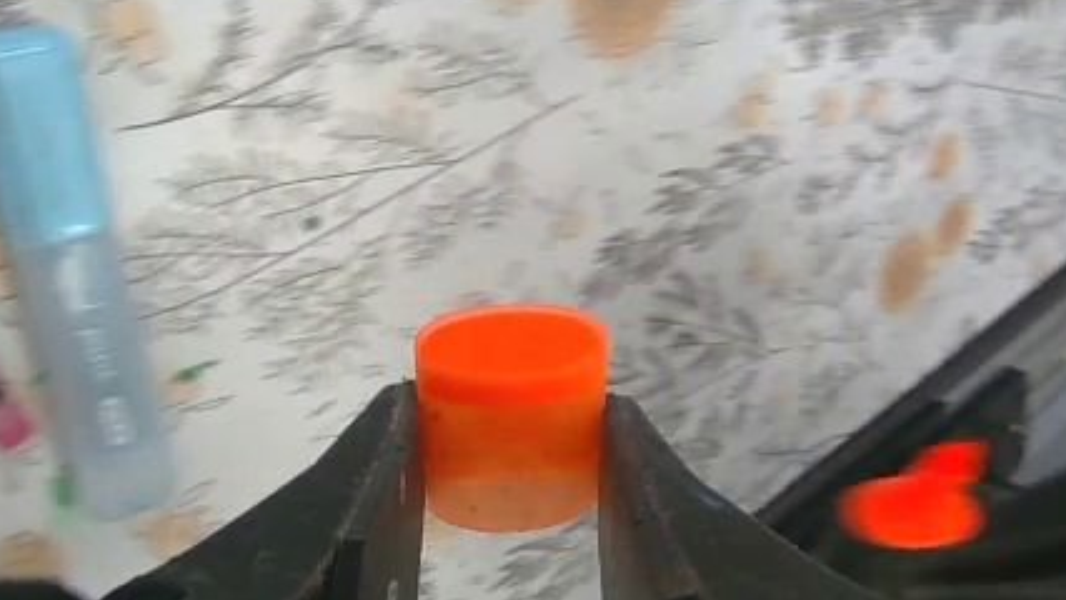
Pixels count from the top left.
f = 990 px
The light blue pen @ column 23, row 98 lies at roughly 20 centimeters from the camera.
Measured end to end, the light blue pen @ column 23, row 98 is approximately 12 centimeters.
